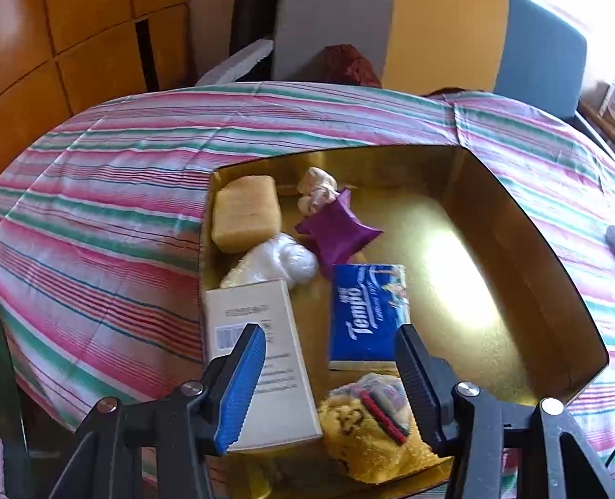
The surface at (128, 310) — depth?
It's roughly 22.8cm from the lens.
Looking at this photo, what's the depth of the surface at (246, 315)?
16.9cm, roughly.
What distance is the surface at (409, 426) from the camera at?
Somewhere near 13.4cm.
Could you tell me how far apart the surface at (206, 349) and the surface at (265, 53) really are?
I get 95.6cm.
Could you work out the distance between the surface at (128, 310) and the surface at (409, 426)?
Close to 23.6cm.
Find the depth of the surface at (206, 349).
15.7cm, roughly.
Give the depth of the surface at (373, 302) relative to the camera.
Estimated at 19.6cm.
